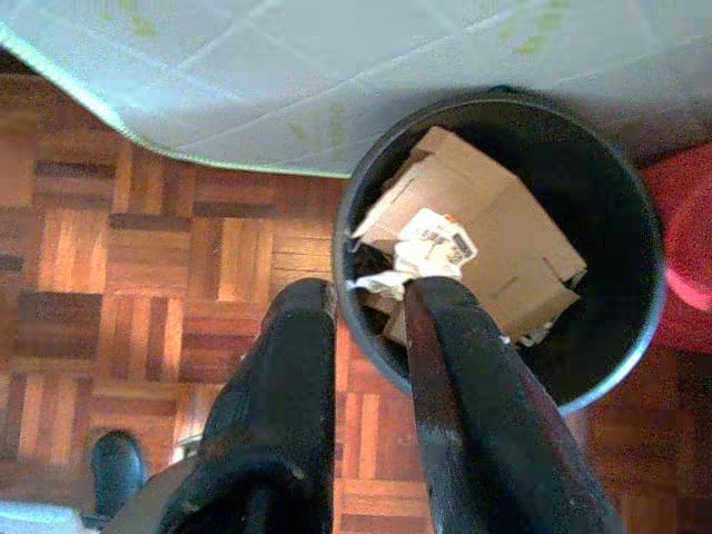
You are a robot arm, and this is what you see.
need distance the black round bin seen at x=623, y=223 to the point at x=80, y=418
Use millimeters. 752
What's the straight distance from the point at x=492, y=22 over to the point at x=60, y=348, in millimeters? 707
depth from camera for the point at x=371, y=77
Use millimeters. 377
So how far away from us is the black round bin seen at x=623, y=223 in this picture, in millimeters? 421
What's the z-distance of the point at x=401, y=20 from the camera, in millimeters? 308
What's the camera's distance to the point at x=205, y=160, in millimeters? 674
